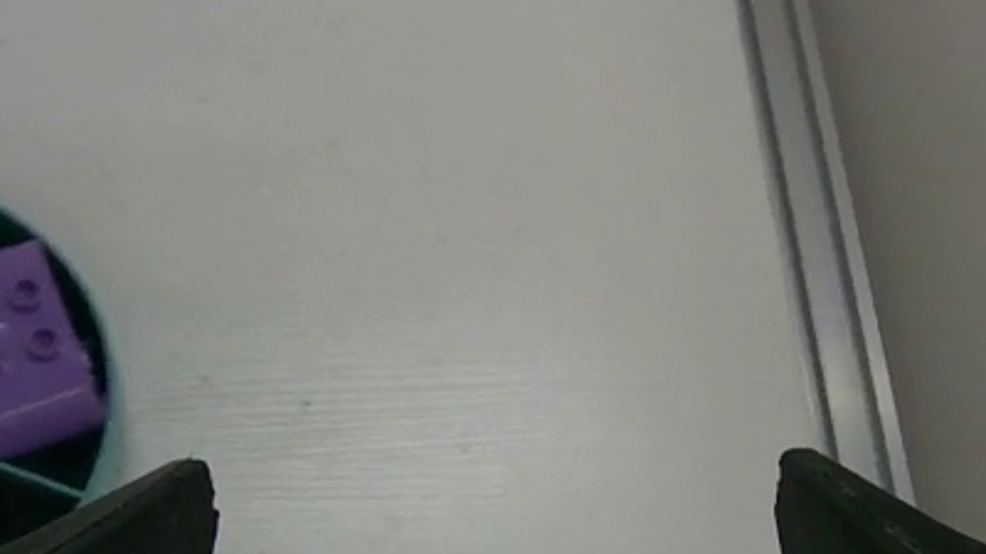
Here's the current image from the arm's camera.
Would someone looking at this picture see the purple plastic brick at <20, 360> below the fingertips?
no
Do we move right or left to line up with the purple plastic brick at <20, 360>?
left
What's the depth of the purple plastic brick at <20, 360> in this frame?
approx. 0.275 m
